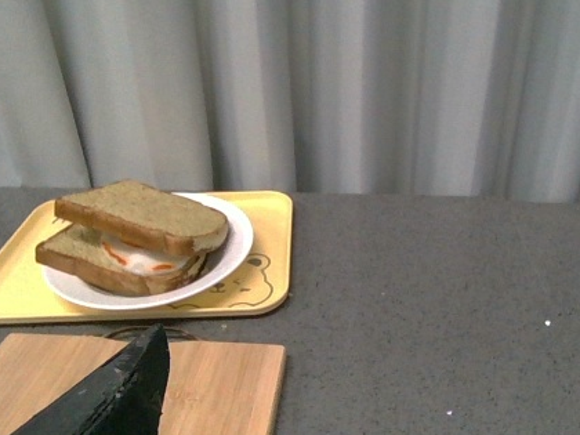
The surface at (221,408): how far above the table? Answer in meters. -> 0.023 m.
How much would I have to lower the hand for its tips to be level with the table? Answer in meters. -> 0.269 m.
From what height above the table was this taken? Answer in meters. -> 0.339 m.
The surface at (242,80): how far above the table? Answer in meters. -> 0.152 m.
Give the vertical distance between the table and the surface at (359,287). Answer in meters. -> 0.000 m.
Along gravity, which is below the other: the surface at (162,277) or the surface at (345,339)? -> The surface at (345,339).
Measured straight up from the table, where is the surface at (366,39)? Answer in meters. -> 0.200 m.
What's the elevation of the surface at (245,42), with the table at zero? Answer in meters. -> 0.197 m.
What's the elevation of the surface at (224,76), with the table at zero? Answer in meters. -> 0.153 m.
